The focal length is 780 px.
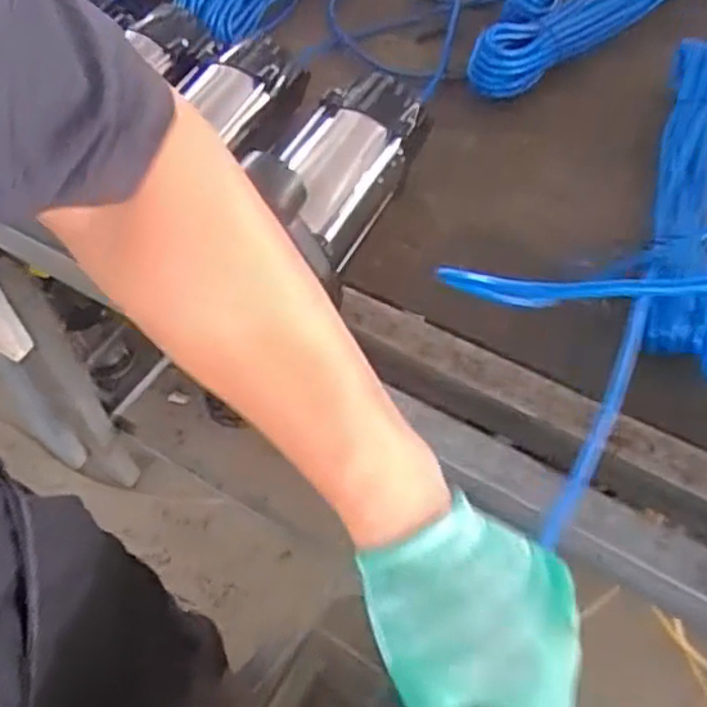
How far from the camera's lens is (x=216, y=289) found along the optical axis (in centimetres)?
37.1

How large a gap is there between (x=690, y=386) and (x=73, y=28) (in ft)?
1.80

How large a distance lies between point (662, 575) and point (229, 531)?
2.978 feet

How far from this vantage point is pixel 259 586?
1330mm

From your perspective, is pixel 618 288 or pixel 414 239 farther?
pixel 414 239

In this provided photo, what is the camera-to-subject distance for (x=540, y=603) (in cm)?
36.6

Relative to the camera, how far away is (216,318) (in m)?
0.37

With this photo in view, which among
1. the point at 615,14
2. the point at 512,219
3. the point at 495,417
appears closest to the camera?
the point at 495,417

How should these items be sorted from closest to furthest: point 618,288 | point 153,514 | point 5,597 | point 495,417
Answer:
point 618,288, point 5,597, point 495,417, point 153,514

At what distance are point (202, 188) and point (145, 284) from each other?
54 mm

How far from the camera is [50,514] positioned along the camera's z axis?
0.54m

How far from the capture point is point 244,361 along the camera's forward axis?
37.6 centimetres

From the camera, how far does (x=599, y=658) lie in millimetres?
1242

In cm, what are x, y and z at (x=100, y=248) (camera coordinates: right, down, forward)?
(-12.2, -5.1, 36.9)

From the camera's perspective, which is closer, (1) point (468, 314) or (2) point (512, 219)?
(1) point (468, 314)

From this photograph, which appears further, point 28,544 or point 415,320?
point 415,320

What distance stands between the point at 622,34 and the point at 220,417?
3.168ft

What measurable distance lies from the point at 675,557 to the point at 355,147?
0.38 metres

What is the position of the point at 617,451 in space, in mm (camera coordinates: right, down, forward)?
(192, 70, 589)

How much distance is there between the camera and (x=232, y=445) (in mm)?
1479

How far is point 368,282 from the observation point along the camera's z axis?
670 millimetres

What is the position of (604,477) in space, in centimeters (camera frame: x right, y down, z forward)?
(18.5, 9.0, 59.9)

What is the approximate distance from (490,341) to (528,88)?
1.018 ft
